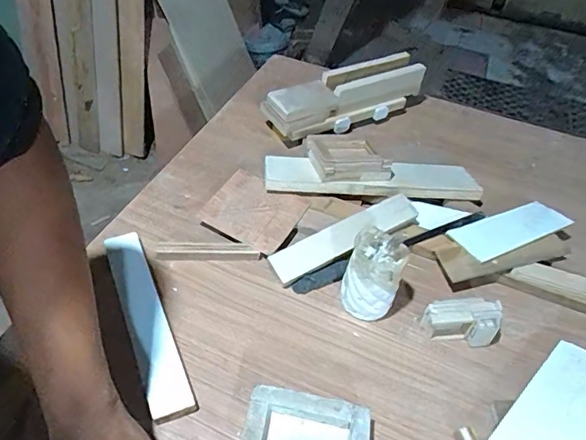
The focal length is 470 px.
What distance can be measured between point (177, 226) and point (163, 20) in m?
1.302

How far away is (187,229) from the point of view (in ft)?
2.213

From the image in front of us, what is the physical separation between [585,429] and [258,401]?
1.099 ft

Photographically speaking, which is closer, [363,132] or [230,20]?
[363,132]

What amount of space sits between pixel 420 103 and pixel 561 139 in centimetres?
26.3

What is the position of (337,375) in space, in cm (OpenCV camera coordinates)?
(5.1, 17.7, 54.2)

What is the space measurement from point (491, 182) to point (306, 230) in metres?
0.344

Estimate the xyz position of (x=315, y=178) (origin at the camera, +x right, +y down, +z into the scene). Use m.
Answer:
(0.033, -0.062, 0.697)

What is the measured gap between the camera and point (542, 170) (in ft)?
2.690

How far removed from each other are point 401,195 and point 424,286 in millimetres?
143

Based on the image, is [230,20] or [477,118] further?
[230,20]

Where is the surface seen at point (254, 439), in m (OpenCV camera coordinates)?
(-0.038, 0.209, 0.447)

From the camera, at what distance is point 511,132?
0.864 metres

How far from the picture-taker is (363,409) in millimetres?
476

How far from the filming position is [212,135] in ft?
2.681

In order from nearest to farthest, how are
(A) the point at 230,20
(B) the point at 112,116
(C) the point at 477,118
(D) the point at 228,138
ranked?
(D) the point at 228,138, (C) the point at 477,118, (B) the point at 112,116, (A) the point at 230,20

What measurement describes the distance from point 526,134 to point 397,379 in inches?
21.93

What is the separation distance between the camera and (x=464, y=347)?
58.3 centimetres

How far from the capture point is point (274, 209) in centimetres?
68.7

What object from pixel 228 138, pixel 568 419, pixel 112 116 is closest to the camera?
pixel 568 419

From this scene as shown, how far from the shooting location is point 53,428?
36.1cm

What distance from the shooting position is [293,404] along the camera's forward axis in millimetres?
475

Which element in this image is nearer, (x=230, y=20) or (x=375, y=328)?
(x=375, y=328)
